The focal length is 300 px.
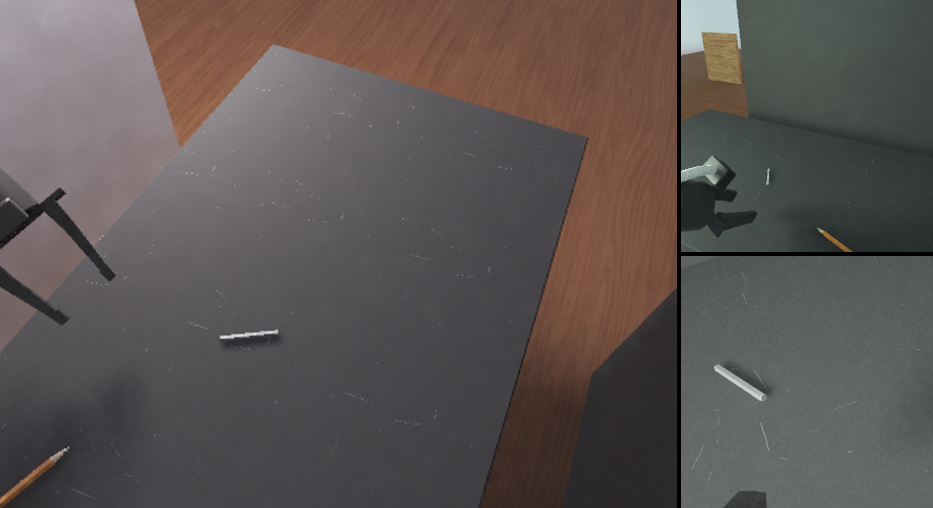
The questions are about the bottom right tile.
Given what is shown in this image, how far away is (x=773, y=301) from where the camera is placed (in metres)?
0.32

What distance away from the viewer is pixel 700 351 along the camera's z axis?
0.29 meters

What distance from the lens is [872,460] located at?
158 millimetres

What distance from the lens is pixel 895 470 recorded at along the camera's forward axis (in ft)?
0.49

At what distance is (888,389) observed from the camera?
7.51 inches

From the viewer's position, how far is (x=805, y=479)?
0.16 m

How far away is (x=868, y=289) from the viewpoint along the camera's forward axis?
0.28 meters

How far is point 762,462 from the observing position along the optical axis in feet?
0.59
